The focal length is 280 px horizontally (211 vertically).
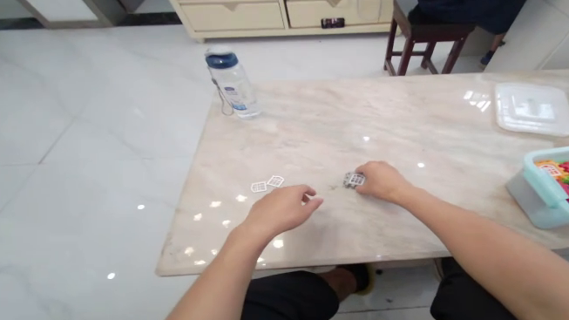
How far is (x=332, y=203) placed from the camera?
0.559 metres

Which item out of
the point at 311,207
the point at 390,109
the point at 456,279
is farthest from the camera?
the point at 390,109

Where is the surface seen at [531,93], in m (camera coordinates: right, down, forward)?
(0.704, -0.256, 0.675)

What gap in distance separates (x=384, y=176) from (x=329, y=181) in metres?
0.164

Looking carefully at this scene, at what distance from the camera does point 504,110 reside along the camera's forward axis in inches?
25.40

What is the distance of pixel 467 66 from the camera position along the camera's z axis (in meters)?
1.417

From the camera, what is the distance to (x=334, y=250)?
494mm

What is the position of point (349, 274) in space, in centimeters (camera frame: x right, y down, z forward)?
(15.6, 36.3, 62.9)

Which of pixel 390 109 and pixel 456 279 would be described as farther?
pixel 390 109

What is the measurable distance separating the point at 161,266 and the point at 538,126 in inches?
36.63

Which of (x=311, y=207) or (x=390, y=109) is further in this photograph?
(x=390, y=109)

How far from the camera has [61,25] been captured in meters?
2.204

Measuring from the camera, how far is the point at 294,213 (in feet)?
1.269

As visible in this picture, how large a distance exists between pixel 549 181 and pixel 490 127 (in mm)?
307

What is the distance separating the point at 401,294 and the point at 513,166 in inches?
24.35

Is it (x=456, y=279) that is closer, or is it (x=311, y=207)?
(x=456, y=279)

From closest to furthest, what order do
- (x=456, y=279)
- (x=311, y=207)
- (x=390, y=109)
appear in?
(x=456, y=279) < (x=311, y=207) < (x=390, y=109)

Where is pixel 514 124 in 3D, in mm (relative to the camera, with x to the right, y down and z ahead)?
(582, -124, 605)

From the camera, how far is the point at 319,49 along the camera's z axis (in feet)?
6.184

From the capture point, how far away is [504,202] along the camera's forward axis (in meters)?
0.489

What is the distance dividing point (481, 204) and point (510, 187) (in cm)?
8.4

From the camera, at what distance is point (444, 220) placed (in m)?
0.312

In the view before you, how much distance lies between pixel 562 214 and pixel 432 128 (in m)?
0.380
